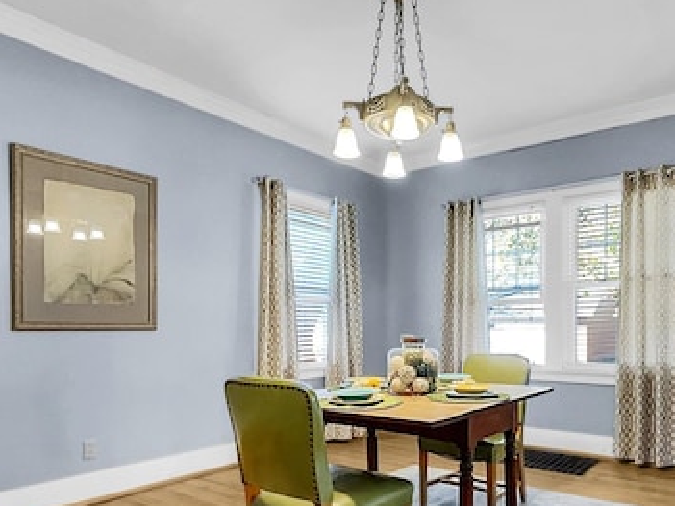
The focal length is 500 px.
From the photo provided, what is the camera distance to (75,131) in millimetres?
3630

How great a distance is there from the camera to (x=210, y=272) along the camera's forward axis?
4.18m

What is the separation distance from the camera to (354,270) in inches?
202

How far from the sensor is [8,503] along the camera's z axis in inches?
121

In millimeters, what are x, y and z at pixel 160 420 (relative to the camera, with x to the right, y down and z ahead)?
(-1207, 1213, 3746)

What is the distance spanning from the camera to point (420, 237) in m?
5.27

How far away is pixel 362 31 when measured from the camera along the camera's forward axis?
10.5 ft

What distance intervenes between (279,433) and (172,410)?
2361mm

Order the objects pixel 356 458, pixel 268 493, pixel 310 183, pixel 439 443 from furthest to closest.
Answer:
1. pixel 310 183
2. pixel 356 458
3. pixel 439 443
4. pixel 268 493

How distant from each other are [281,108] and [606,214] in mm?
2839

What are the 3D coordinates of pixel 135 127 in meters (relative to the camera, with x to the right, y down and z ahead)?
(-1.32, -0.82, 3.91)

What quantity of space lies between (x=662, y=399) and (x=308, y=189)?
354cm

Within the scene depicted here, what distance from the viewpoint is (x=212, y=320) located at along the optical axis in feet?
13.6

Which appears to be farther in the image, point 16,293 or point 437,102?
point 437,102

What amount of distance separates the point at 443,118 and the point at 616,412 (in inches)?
113

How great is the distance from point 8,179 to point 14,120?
351 millimetres

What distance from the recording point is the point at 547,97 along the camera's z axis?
3.82m

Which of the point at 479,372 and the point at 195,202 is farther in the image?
the point at 195,202

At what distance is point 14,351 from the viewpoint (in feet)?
10.6

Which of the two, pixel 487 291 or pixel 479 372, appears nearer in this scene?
pixel 479 372

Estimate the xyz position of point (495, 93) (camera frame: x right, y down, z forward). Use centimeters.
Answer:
(123, -120, 383)

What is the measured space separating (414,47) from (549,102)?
4.35 feet

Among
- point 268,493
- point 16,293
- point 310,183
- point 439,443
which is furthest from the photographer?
point 310,183
